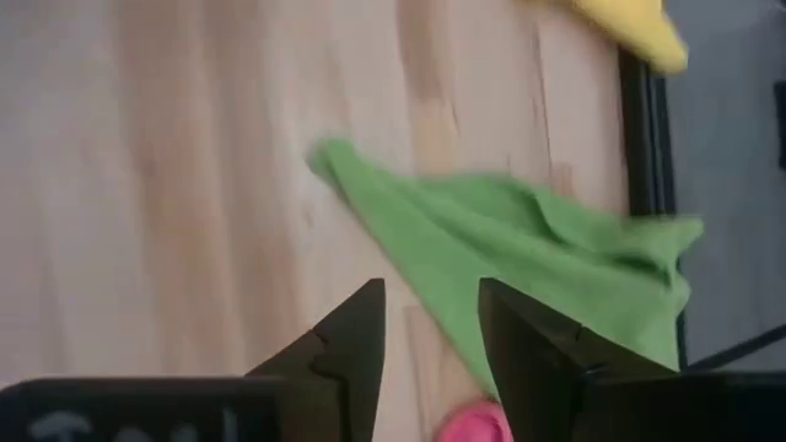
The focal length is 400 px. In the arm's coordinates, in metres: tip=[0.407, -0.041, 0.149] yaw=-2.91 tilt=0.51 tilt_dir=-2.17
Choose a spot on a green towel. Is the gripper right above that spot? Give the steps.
Green towel: pixel (462, 227)
Going straight down, the gripper lands at: (314, 244)
Gap right in the picture ≈ 0.105 m
Gap up in the picture ≈ 0.010 m
Picture right, in the arm's axes = (cos(yaw), sin(yaw)) = (cos(-2.91), sin(-2.91)) = (-0.973, -0.230)
Picture up, in the arm's axes = (-sin(yaw), cos(yaw)) = (0.230, -0.973)
Move = gap right * picture right + gap up * picture up = 0.105 * (-0.973, -0.230) + 0.010 * (0.230, -0.973) = (-0.100, -0.034) m
Goal = tip + move = (0.407, -0.041) + (-0.100, -0.034) = (0.307, -0.075) m
Distance to move = sqrt((-0.100)^2 + (-0.034)^2) = 0.106 m
Lined up (within 0.02 m)? 0.106 >= 0.02, so no
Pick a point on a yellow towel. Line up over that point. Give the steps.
Yellow towel: pixel (634, 19)
Going straight down, the gripper lands at: (314, 244)
Gap right in the picture ≈ 0.267 m
Gap up in the picture ≈ 0.189 m
Picture right, in the arm's axes = (cos(yaw), sin(yaw)) = (cos(-2.91), sin(-2.91)) = (-0.973, -0.230)
Picture up, in the arm's axes = (-sin(yaw), cos(yaw)) = (0.230, -0.973)
Move = gap right * picture right + gap up * picture up = 0.267 * (-0.973, -0.230) + 0.189 * (0.230, -0.973) = (-0.216, -0.245) m
Goal = tip + move = (0.407, -0.041) + (-0.216, -0.245) = (0.191, -0.286) m
Distance to move = sqrt((-0.216)^2 + (-0.245)^2) = 0.327 m
Lined up to begin with (within 0.02 m)? 0.327 >= 0.02, so no
